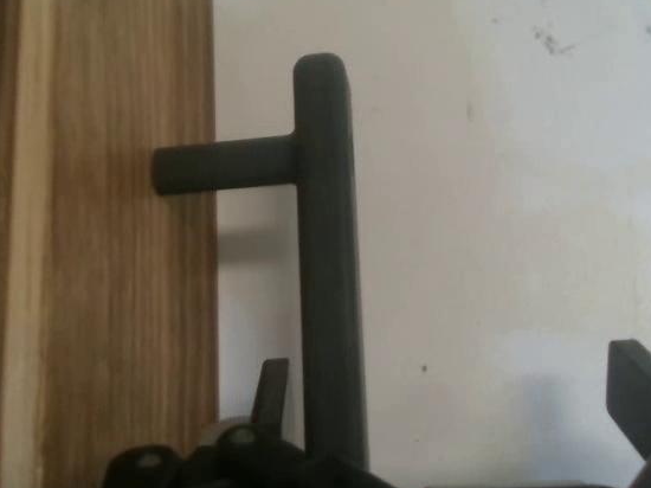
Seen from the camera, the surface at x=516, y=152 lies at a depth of 24.8 centimeters.
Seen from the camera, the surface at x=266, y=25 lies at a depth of 27.4 centimeters.
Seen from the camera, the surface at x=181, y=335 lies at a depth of 21.3 centimeters.
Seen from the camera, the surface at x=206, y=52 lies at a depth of 26.2 centimeters.
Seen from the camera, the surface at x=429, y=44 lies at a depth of 26.1 centimeters.
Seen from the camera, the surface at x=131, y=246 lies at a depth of 18.1 centimeters.
